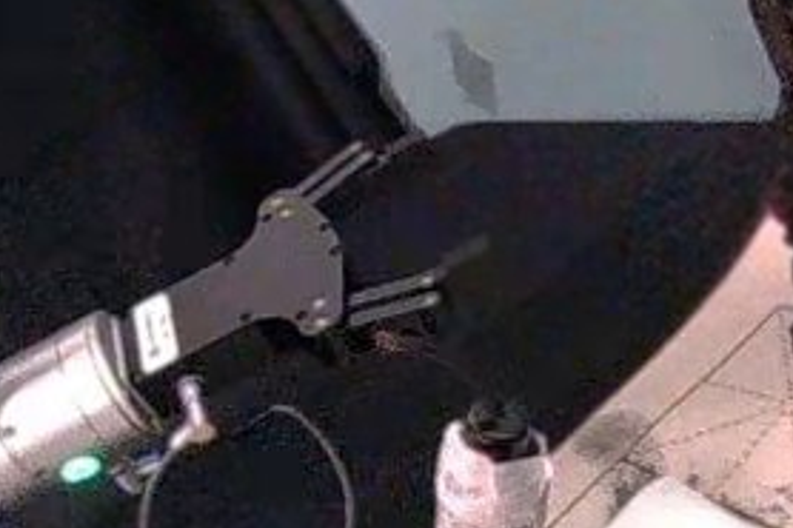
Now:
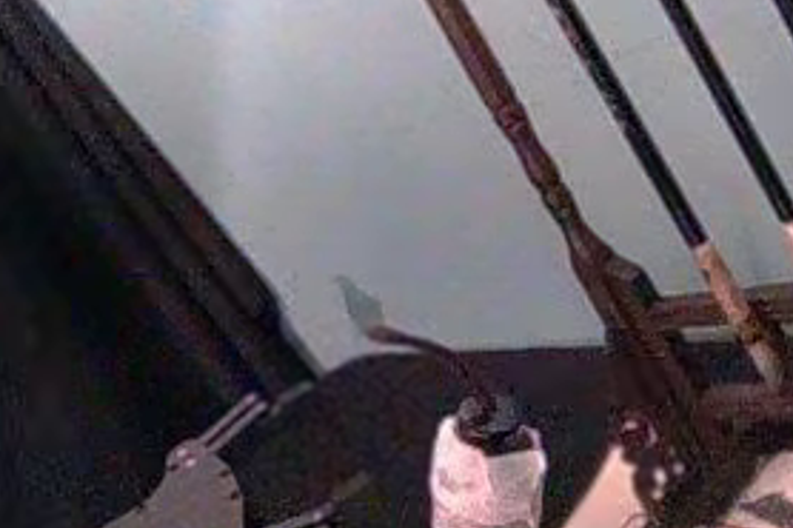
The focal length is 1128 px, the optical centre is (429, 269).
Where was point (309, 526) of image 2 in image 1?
[417, 291]
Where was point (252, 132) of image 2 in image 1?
out of view
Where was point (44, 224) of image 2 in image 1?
out of view
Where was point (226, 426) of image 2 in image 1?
[327, 176]
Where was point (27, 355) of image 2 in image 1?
[110, 96]
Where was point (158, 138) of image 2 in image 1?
out of view
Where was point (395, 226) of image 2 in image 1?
out of view
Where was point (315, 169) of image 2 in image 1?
out of view
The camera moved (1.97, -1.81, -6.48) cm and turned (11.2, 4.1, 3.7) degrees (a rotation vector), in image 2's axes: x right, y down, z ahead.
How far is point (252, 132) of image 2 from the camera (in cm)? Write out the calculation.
Same point in image 1: out of view, so can't triangulate
Depth by eye: about 89.5 cm
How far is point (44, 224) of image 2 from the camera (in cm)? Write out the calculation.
Same point in image 1: out of view, so can't triangulate
Depth by eye: about 100.8 cm
